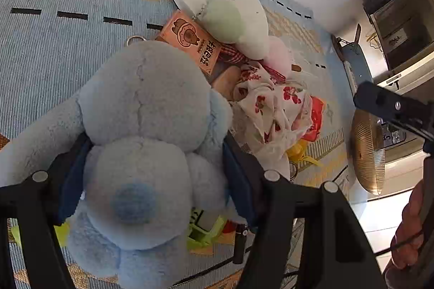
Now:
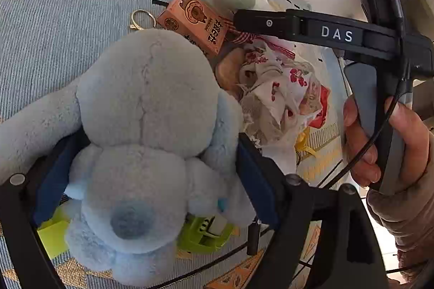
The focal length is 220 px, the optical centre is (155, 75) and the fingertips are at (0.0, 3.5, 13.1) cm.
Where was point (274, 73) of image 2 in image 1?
[265, 89]
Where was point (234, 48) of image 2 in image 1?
[229, 67]
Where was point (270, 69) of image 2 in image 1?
[261, 85]
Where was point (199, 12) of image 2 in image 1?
[191, 35]
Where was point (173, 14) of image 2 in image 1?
[166, 39]
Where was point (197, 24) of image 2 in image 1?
[189, 47]
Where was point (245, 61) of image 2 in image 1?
[240, 79]
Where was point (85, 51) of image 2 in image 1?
[84, 79]
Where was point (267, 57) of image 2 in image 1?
[260, 75]
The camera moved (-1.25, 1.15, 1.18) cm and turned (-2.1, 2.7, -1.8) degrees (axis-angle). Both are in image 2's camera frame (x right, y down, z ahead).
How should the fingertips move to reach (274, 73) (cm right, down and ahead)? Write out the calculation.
Same point in image 1: (265, 89)
Lens distortion: too large to triangulate
Depth ≈ 14.5 cm
Right of the camera ≈ 8.8 cm
Down from the camera ≈ -0.2 cm
From the fingertips = (right, down, depth) - fingertips = (8.8, -0.2, 14.5) - (0.0, 3.5, 13.1) = (8.8, -3.7, 1.4) cm
Between the fingers? no
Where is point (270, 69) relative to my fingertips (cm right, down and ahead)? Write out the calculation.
Same point in image 1: (261, 85)
Lens distortion: too large to triangulate
Depth ≈ 15.2 cm
Right of the camera ≈ 8.8 cm
Down from the camera ≈ -0.5 cm
From the fingertips = (right, down, depth) - fingertips = (8.8, -0.5, 15.2) - (0.0, 3.5, 13.1) = (8.8, -4.0, 2.1) cm
Between the fingers? no
